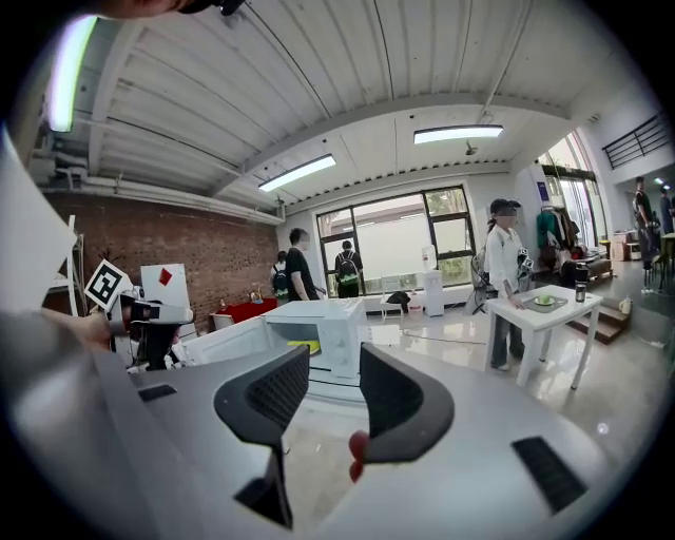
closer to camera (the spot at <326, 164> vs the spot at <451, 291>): spot at <326, 164>
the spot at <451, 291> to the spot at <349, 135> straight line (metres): 3.30
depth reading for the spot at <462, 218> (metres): 2.93
